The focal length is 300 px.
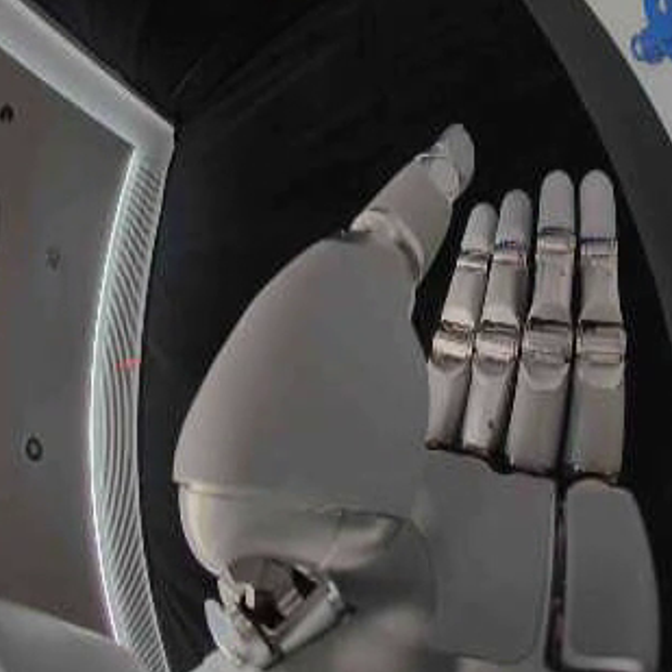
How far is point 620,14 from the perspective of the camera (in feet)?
0.302

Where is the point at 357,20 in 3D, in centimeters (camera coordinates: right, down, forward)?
(3.5, -88.7, 80.1)

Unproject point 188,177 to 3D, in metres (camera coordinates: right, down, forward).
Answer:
(-0.784, -0.611, 1.349)

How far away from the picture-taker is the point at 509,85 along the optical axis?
20.69 inches

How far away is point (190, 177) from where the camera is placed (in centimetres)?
133.4

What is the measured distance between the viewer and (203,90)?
132.0cm

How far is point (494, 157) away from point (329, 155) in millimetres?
488

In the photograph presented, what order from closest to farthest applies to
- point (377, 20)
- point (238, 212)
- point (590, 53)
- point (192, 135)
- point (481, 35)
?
point (590, 53) → point (481, 35) → point (377, 20) → point (238, 212) → point (192, 135)

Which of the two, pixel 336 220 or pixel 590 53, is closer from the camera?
pixel 590 53

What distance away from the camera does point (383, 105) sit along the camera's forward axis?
72.9 cm

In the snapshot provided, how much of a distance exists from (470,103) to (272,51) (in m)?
0.954

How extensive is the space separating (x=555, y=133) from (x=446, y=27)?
1.431ft

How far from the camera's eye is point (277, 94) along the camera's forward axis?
999 mm

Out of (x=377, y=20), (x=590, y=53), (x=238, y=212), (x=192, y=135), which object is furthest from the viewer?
(x=192, y=135)

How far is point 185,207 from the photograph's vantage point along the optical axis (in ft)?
4.346

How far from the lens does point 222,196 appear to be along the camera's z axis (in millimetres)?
1138

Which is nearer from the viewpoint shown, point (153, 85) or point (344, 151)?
point (344, 151)

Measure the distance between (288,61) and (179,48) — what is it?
2.111 ft

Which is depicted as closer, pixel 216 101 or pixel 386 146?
pixel 386 146

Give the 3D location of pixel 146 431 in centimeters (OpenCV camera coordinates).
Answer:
(-104.8, 44.3, 147.7)

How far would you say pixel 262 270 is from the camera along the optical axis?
0.961m

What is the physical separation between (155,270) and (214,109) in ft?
2.443

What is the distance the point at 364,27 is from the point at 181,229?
43.00 inches
